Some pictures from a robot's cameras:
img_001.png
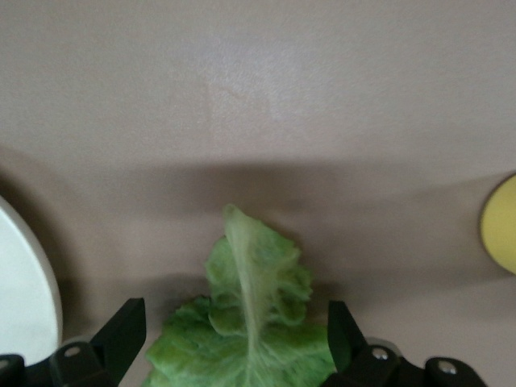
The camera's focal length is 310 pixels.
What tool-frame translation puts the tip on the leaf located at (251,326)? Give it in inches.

0.3 inches to the right, 0.6 inches down and 0.3 inches forward.

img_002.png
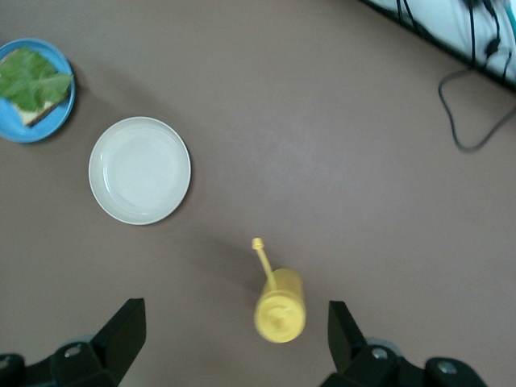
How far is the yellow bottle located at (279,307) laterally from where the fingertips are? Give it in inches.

1.5 inches to the right.

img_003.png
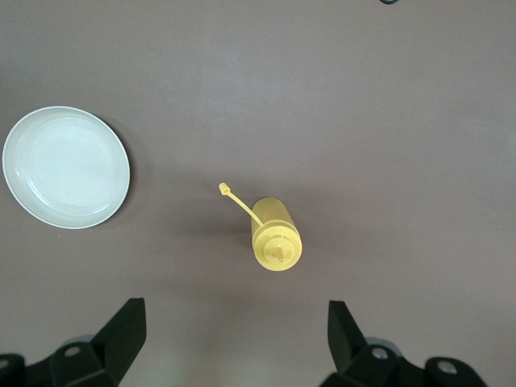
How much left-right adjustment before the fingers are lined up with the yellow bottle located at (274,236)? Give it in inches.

1.2 inches to the right.

